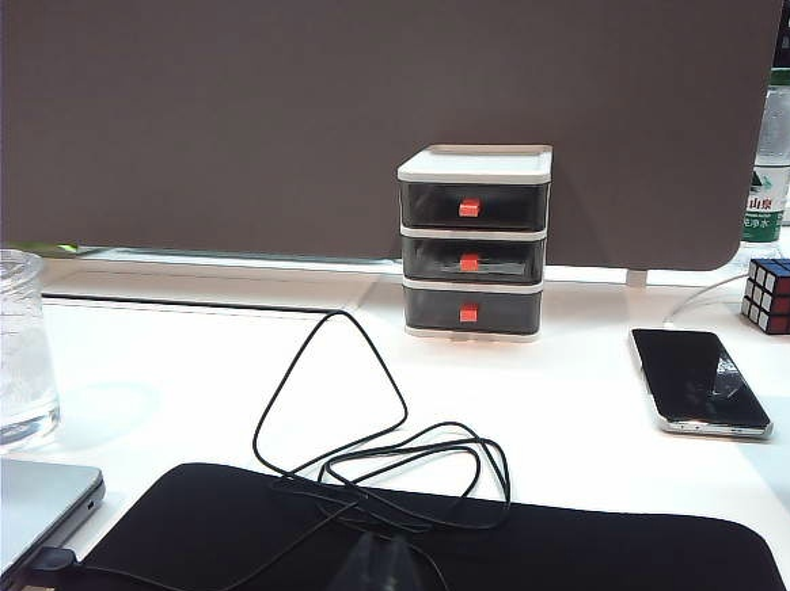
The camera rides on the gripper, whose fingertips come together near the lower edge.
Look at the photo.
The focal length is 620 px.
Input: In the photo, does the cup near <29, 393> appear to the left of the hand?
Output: yes
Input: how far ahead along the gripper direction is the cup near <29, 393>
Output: Roughly 10.7 inches ahead of the tips.
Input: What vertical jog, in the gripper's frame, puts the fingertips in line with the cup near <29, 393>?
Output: Go 7.2 inches down.
